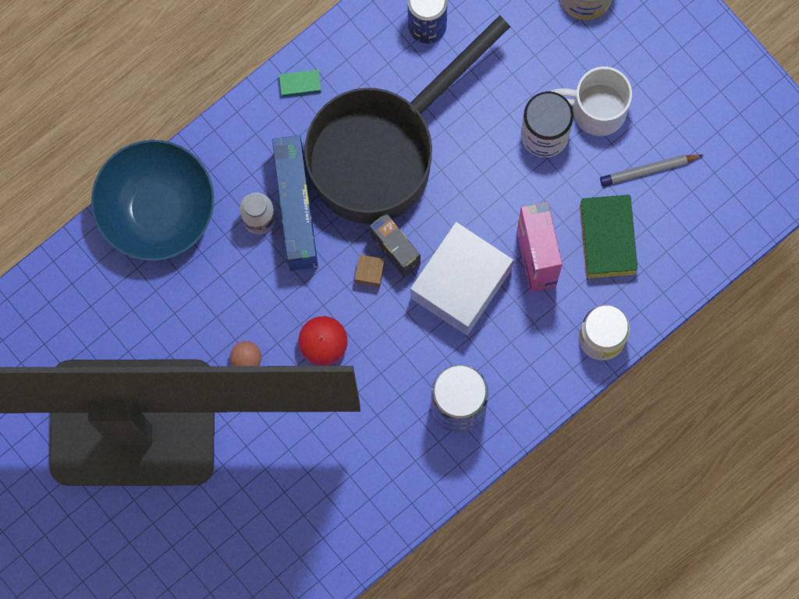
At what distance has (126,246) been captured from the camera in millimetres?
3918

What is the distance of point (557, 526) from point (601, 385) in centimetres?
93.5

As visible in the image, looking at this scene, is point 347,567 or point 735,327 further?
point 735,327

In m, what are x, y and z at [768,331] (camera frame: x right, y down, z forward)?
(0.617, 0.053, 4.862)

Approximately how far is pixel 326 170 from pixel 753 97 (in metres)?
0.591

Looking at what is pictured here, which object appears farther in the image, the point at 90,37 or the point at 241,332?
the point at 90,37

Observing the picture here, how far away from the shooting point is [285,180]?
3.875 m

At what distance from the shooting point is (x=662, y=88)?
398.0cm

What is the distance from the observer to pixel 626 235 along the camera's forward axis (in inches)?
153.84

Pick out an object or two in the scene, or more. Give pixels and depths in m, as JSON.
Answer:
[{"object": "sponge", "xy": [609, 236], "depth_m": 3.908}, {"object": "pot", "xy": [380, 143], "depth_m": 3.967}]

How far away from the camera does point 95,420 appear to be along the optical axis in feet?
11.916

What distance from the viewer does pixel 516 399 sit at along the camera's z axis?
391.4 cm

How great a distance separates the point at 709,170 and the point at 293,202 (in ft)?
1.874

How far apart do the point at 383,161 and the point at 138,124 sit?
1.058 m

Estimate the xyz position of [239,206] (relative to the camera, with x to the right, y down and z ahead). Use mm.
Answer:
(-217, -127, 3959)

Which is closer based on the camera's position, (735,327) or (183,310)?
(183,310)

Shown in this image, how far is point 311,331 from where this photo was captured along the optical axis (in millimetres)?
3872

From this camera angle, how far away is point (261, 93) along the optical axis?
398.3cm
